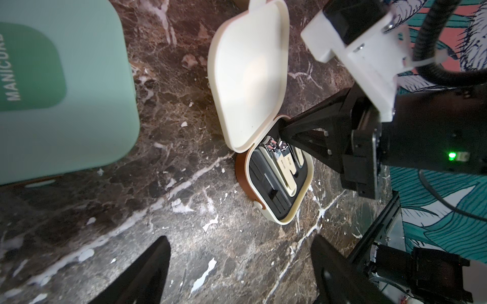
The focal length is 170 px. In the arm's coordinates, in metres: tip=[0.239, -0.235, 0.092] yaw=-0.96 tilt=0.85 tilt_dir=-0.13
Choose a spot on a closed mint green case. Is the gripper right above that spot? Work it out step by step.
Closed mint green case: pixel (65, 92)
Where the gripper would land: (187, 214)
Error right in the picture ≈ -0.081 m
Error up in the picture ≈ 0.079 m
Picture right, in the arm's axes = (cos(yaw), sin(yaw)) = (cos(-0.96), sin(-0.96)) = (0.574, -0.819)
Picture up, in the arm's axes = (-sin(yaw), cos(yaw)) = (0.819, 0.574)
Move = error right × picture right + error up × picture up = -0.081 × (0.574, -0.819) + 0.079 × (0.819, 0.574) = (0.018, 0.112) m
Target = tip + move = (0.239, -0.235) + (0.018, 0.112) = (0.257, -0.123) m
Length of the move = √(0.018² + 0.112²) = 0.113 m
Lined up (within 0.02 m)? 0.113 ≥ 0.02, so no
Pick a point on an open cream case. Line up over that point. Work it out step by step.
Open cream case: pixel (279, 189)
Where the gripper would land: (187, 214)
Error right in the picture ≈ 0.109 m
Error up in the picture ≈ 0.016 m
Picture right, in the arm's axes = (cos(yaw), sin(yaw)) = (cos(-0.96), sin(-0.96)) = (0.574, -0.819)
Picture up, in the arm's axes = (-sin(yaw), cos(yaw)) = (0.819, 0.574)
Move = error right × picture right + error up × picture up = 0.109 × (0.574, -0.819) + 0.016 × (0.819, 0.574) = (0.076, -0.080) m
Target = tip + move = (0.239, -0.235) + (0.076, -0.080) = (0.315, -0.315) m
Length of the move = √(0.076² + (-0.080)²) = 0.110 m
Lined up before moving (within 0.02 m)? 0.110 ≥ 0.02, so no
